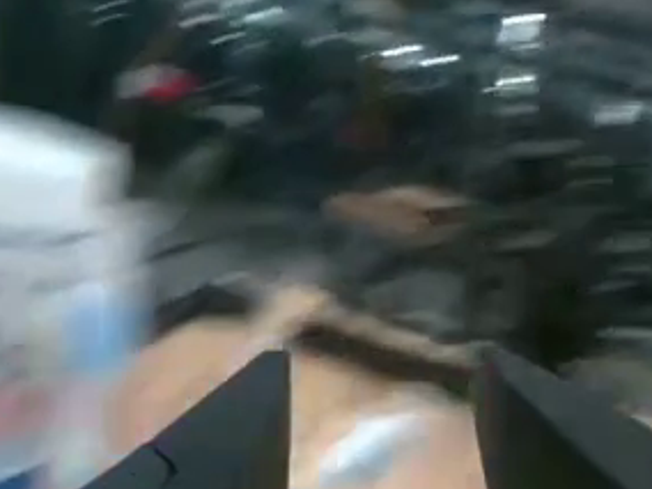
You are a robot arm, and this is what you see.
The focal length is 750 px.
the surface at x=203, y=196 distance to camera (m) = 4.772
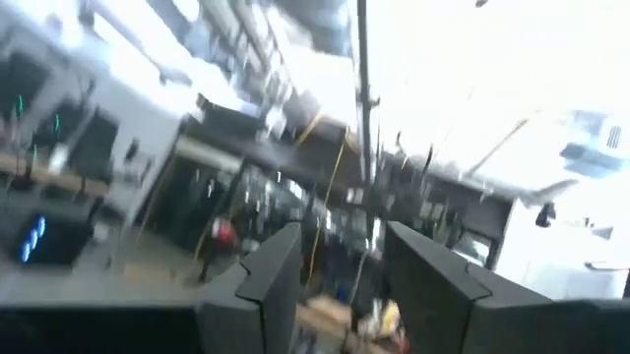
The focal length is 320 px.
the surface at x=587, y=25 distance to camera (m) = 1.960
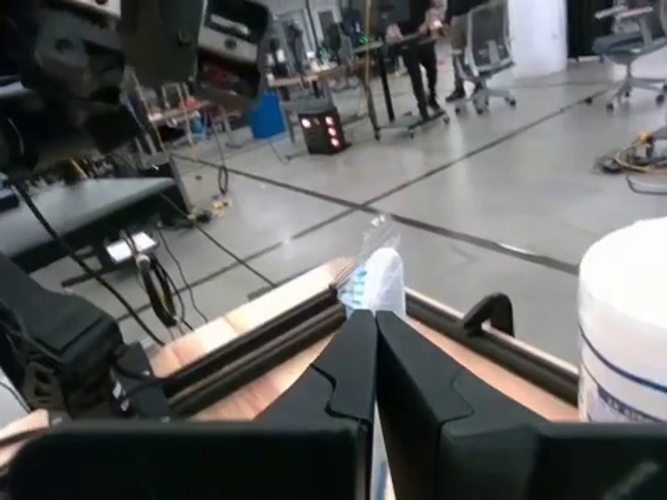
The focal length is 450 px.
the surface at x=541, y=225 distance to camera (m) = 2.545
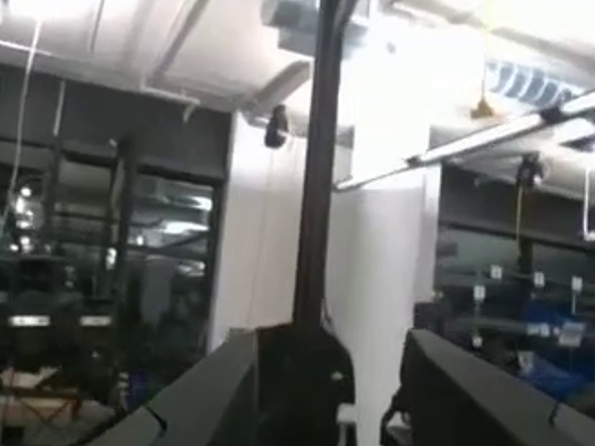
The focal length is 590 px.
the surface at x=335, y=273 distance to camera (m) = 5.129
